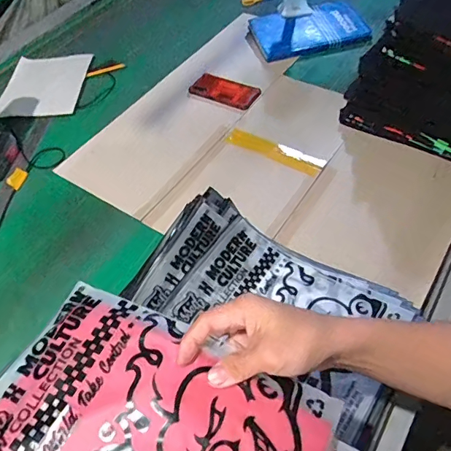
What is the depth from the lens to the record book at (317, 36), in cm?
112.3
